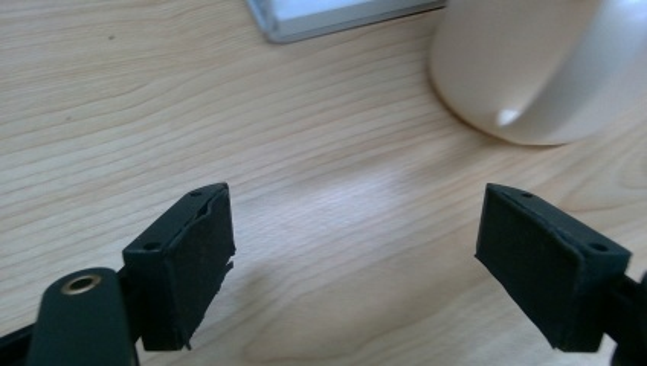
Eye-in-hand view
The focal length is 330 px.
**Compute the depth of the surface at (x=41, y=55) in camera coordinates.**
~6.5 inches

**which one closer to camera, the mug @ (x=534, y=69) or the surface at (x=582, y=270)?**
the surface at (x=582, y=270)

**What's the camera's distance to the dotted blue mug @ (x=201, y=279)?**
No dotted blue mug in view, so I can't say.

